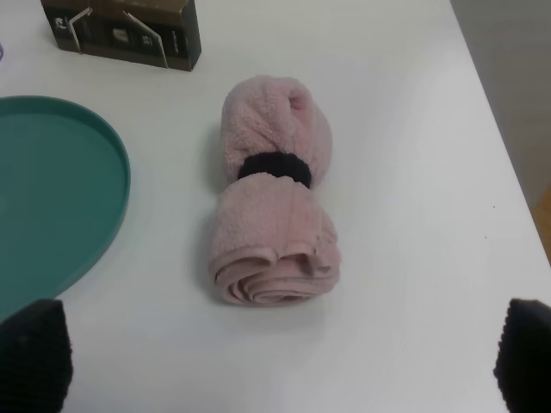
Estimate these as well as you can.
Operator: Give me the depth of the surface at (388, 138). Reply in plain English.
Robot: That's 48.1 cm.
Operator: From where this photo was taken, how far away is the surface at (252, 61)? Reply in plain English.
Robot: Somewhere near 54.6 cm.
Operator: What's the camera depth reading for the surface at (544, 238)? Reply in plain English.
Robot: I'd say 121.0 cm.
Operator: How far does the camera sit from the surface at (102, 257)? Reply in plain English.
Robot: The camera is 41.3 cm from the surface at (102, 257).
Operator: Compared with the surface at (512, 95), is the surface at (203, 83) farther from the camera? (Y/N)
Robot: N
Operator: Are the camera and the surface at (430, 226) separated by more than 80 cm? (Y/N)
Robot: N
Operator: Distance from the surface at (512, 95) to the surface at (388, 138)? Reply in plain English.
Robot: ~53.1 cm
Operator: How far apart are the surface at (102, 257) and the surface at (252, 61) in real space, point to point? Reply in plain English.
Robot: 26.1 cm
